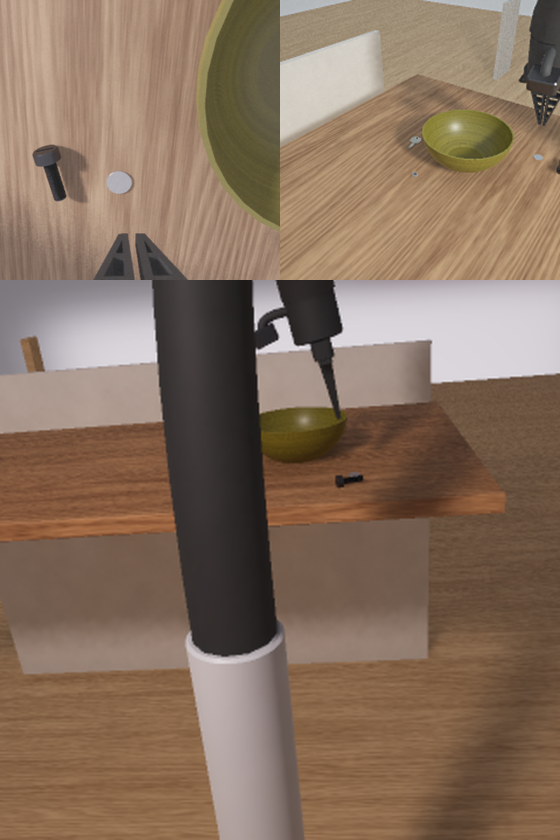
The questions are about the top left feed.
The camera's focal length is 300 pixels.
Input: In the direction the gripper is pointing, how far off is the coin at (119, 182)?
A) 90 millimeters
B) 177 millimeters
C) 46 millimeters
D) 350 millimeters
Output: A) 90 millimeters
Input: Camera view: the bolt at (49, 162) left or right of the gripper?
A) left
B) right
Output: A) left
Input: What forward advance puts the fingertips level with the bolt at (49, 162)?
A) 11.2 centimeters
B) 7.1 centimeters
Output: B) 7.1 centimeters
